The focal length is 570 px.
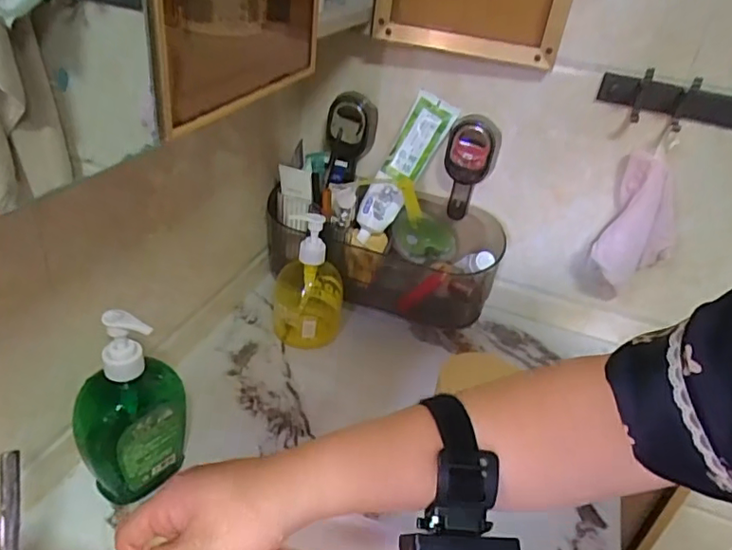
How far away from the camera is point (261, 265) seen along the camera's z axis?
794 mm

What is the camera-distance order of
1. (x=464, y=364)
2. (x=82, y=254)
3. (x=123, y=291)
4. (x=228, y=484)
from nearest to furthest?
(x=228, y=484) < (x=82, y=254) < (x=123, y=291) < (x=464, y=364)

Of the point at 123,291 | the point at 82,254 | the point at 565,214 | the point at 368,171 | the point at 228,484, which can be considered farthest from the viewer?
the point at 368,171

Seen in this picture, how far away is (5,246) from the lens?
1.261 ft

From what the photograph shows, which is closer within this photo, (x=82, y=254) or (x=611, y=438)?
(x=611, y=438)

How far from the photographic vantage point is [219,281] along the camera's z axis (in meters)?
0.708

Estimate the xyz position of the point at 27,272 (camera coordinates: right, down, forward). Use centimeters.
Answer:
(-24.8, -0.2, 41.4)

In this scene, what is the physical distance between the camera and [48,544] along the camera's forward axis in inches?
18.52

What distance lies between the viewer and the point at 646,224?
25.99 inches

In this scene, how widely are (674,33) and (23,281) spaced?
63.6cm

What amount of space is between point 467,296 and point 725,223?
0.300 m

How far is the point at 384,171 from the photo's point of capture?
0.735 metres

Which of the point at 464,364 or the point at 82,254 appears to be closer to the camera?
the point at 82,254

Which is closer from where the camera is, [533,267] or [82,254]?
[82,254]

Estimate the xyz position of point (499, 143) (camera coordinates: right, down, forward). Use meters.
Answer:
(0.164, -0.162, 0.699)

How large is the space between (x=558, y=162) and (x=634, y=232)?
0.122m

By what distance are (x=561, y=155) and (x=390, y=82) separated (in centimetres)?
23.0

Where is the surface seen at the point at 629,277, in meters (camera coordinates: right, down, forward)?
(0.325, 0.003, 0.698)

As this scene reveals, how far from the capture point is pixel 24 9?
0.826 meters

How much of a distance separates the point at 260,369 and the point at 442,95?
1.310ft

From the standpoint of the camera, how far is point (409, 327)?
0.751 meters

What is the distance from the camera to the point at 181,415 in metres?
0.518

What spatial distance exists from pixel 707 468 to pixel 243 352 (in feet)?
1.683
